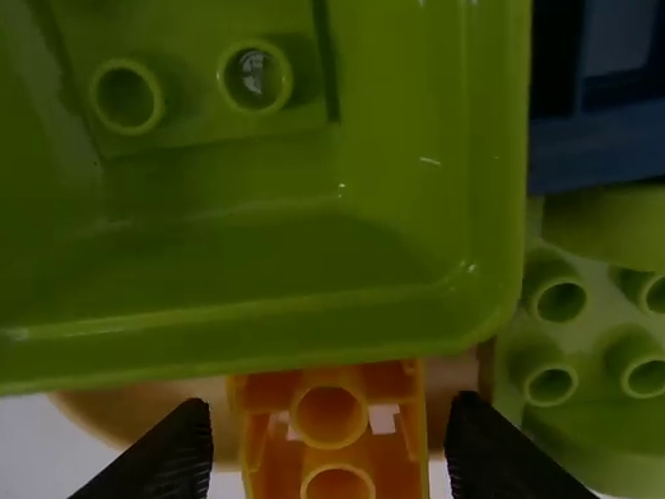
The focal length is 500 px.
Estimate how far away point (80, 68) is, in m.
0.062
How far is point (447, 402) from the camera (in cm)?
9.2
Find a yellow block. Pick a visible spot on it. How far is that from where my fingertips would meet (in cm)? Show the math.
Where the fingertips would meet: pixel (332, 423), depth: about 9.5 cm
Yellow block: pixel (338, 455), depth: about 7.5 cm
Ahead = object depth - fingertip depth = 7.5 - 9.5 = -2.0 cm
Right of the fingertips: about 0.1 cm
Down from the fingertips: about -0.2 cm
Distance = sqrt(ahead^2 + right^2 + down^2) = sqrt((-2.0)^2 + 0.1^2 + (-0.2)^2) = 2.0 cm
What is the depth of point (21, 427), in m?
0.122
